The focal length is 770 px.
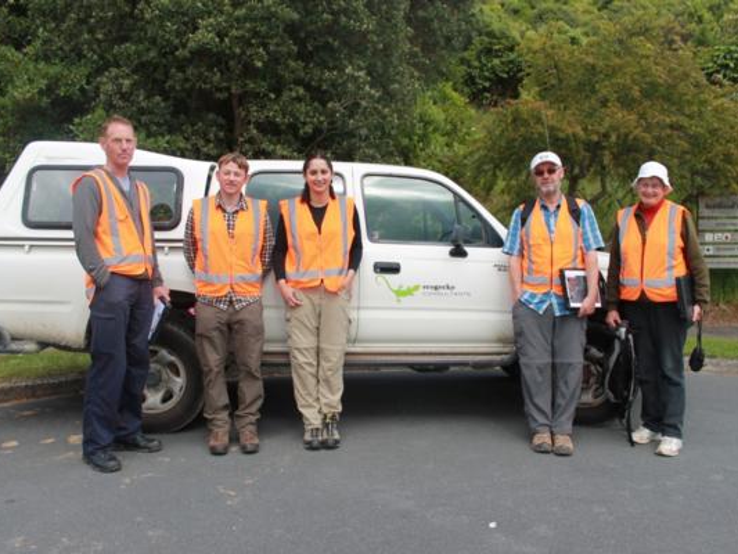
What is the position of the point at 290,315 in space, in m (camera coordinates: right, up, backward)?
(-0.54, -0.26, -5.28)

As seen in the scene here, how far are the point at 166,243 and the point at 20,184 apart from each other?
3.61 ft

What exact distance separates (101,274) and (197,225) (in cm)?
76

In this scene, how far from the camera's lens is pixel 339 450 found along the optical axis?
5221mm

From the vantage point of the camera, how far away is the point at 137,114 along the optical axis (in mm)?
10567

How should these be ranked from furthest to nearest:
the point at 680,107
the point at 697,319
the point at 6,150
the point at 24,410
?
the point at 6,150 → the point at 680,107 → the point at 24,410 → the point at 697,319

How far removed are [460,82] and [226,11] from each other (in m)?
11.7

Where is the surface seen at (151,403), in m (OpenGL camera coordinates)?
(-1.55, -0.90, -5.50)

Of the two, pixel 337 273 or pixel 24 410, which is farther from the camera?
pixel 24 410

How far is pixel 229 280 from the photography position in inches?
200

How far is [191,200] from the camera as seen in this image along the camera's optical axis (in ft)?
18.2

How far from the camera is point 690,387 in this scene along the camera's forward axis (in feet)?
23.7

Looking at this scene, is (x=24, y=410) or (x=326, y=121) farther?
(x=326, y=121)

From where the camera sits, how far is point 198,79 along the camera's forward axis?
33.8ft

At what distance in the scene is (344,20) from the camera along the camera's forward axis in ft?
33.8

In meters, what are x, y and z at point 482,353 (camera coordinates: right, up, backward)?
(0.85, -0.57, -5.71)

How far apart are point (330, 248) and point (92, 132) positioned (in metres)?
6.09

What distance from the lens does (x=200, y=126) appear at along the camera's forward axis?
10.8m

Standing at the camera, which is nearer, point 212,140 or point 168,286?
point 168,286

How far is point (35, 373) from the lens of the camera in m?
6.92

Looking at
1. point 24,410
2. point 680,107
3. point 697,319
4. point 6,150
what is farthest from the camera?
point 6,150

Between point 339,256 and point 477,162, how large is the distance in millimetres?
5799

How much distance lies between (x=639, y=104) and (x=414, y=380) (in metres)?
4.60
